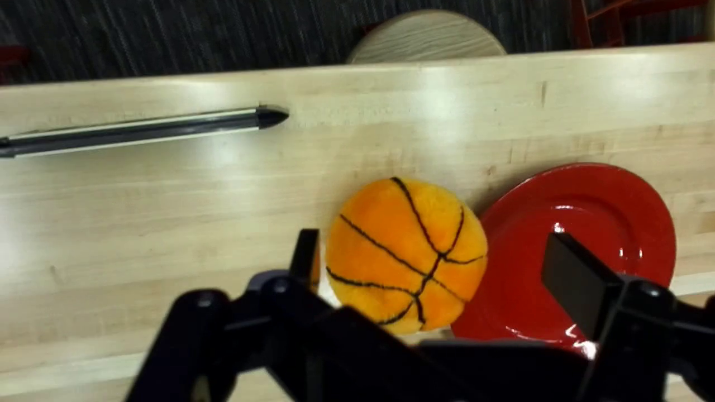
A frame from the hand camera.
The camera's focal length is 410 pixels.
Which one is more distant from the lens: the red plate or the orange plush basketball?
The red plate
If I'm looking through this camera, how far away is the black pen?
12.9 in
